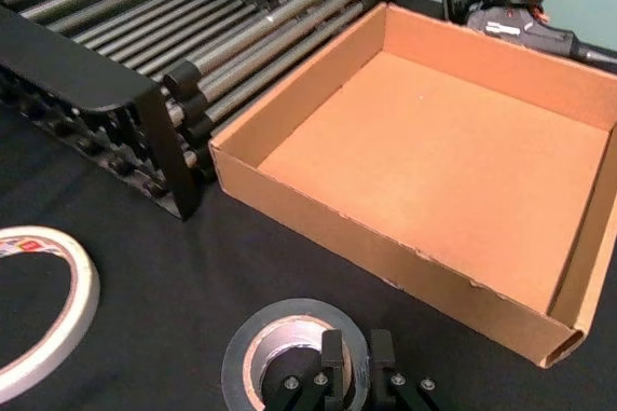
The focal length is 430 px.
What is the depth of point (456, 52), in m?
0.33
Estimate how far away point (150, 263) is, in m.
0.23
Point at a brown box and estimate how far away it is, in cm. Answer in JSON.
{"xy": [454, 159], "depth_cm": 28.5}
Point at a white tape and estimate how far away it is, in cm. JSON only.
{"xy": [21, 374], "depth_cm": 18.2}
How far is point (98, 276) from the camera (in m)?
0.23
